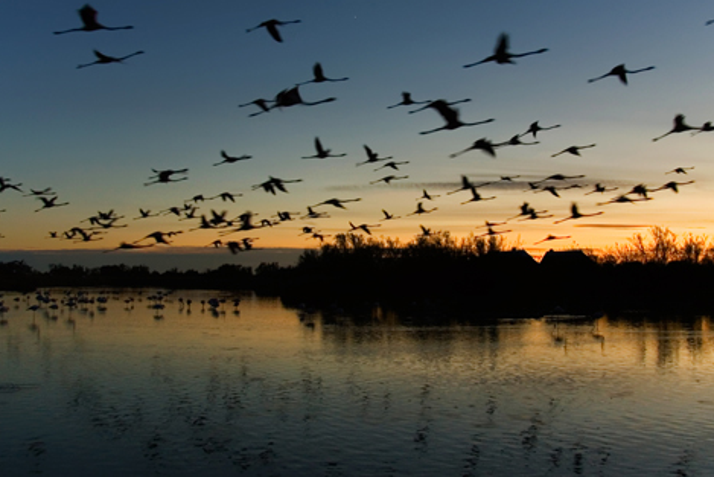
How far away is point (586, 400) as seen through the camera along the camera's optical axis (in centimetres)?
2352

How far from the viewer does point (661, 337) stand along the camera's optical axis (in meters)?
41.6

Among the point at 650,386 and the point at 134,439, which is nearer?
the point at 134,439

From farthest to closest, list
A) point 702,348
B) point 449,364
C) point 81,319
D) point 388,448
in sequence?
point 81,319
point 702,348
point 449,364
point 388,448

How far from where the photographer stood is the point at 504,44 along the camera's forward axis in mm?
13765

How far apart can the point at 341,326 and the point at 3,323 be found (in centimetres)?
2164

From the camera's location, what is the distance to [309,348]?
36657mm

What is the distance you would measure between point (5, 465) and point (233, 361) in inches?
592

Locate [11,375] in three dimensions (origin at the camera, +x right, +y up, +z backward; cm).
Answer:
(-1208, -478, -2878)

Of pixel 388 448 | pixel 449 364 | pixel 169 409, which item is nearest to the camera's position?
pixel 388 448

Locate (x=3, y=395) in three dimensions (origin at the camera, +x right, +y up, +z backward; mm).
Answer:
(-10674, -4733, -24927)

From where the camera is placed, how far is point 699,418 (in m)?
21.1

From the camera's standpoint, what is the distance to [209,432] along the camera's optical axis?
19889mm

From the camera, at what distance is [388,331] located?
44569mm

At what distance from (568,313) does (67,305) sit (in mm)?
41696

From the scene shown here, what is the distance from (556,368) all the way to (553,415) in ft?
29.1

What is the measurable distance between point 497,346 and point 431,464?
20.6m

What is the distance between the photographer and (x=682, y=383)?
87.1ft

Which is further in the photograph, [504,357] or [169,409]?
[504,357]

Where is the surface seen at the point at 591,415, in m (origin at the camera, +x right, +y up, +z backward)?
(6.45, -4.85, -21.43)

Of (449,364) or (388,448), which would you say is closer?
(388,448)

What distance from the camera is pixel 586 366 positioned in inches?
1201

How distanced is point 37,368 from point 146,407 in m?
9.82
